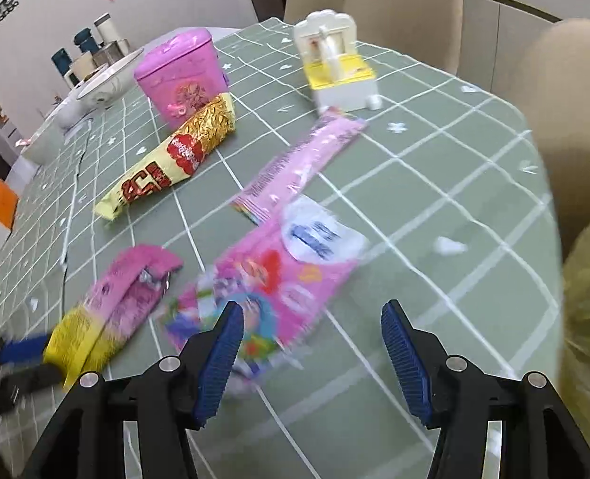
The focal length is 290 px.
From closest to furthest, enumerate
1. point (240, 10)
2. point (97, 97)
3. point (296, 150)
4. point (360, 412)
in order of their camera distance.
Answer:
point (360, 412) → point (296, 150) → point (97, 97) → point (240, 10)

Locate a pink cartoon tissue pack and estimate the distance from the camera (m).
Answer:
(283,276), 0.156 m

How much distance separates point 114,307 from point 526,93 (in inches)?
40.70

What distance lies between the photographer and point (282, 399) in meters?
0.126

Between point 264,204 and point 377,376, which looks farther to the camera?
point 264,204

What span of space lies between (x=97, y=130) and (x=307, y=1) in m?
1.018

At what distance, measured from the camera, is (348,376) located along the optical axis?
0.405 feet

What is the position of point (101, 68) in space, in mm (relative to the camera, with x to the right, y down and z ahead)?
(-601, -512, 628)

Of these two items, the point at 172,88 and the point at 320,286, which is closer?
the point at 320,286

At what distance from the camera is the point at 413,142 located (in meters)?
0.193

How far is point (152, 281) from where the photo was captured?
177 millimetres

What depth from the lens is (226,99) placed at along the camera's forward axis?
24.0 cm

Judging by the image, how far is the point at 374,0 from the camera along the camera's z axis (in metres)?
0.614

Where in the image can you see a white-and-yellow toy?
(340, 64)

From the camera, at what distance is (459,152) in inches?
6.98

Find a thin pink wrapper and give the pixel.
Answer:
[302,158]

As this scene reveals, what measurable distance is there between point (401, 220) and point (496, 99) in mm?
175

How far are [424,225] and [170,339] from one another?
165 mm

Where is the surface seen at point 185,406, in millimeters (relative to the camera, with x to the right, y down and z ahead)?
(-29, 44, 64)

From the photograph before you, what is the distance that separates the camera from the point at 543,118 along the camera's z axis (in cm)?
58.6
